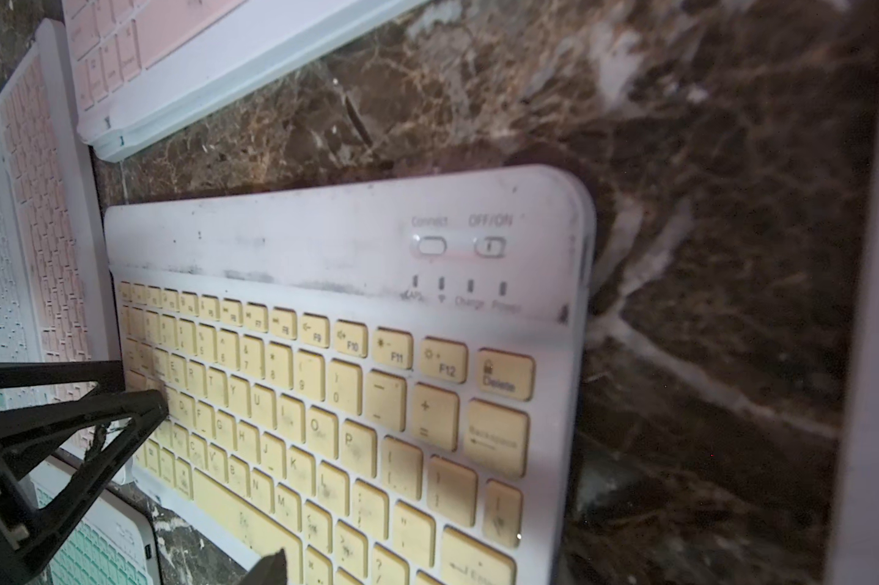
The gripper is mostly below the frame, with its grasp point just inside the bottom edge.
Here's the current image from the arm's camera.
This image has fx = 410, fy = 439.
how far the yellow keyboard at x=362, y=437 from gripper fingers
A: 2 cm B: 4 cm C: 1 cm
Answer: B
